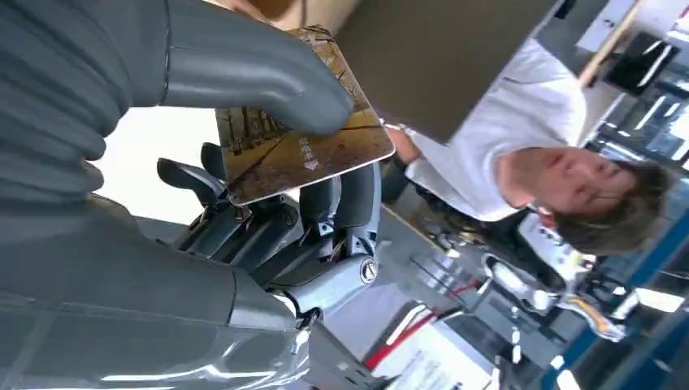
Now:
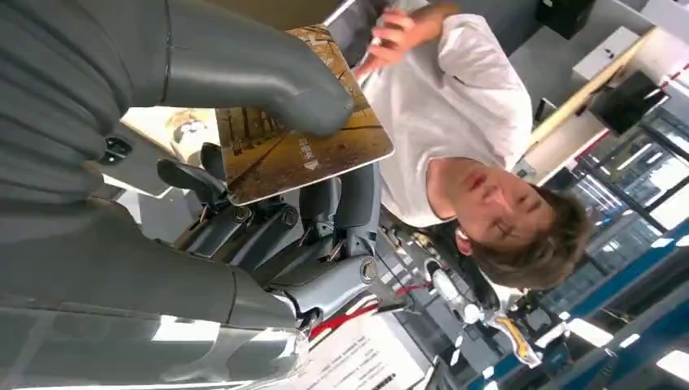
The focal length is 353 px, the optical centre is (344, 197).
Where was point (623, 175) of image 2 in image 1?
[642, 133]
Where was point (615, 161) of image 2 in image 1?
[631, 122]
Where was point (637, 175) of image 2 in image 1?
[656, 130]
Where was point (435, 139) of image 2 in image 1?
[496, 138]
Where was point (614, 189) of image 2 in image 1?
[638, 149]
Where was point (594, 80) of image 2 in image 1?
[600, 50]
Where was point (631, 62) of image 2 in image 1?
[633, 25]
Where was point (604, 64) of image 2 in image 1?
[607, 34]
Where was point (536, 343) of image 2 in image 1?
[613, 316]
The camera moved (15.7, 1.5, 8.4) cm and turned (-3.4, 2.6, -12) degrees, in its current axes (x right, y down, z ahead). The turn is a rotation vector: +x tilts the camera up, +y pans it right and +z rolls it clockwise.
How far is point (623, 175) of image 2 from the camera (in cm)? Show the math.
Match in image 1: (642, 133)
Lens distortion: small
Corrected for the turn = (642, 133) rotated by (3.4, -2.6, 12) degrees = (626, 174)
Disparity in x = 626 - 623 = 3 px, too small to triangulate
Depth by eye ≈ 431.9 cm
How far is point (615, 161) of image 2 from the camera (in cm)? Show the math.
Match in image 1: (631, 122)
Lens distortion: small
Corrected for the turn = (631, 122) rotated by (3.4, -2.6, 12) degrees = (619, 162)
Disparity in x = 619 - 615 = 4 px, too small to triangulate
Depth by eye ≈ 435.4 cm
